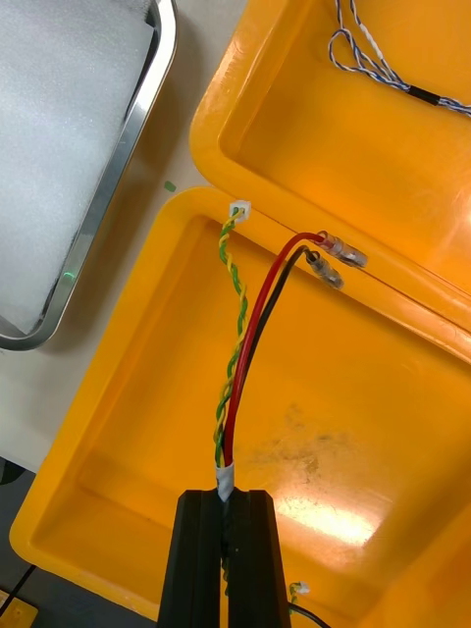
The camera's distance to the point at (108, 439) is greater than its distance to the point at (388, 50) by 3.8 inches.
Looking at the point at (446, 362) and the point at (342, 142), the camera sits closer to the point at (342, 142).
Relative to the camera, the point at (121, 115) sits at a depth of 9.6 inches.
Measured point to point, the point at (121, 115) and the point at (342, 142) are 5.6 inches apart.
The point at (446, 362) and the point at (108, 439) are 10.8 inches apart.
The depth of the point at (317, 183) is 10.0 inches.
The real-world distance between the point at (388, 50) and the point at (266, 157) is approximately 3.7 inches.
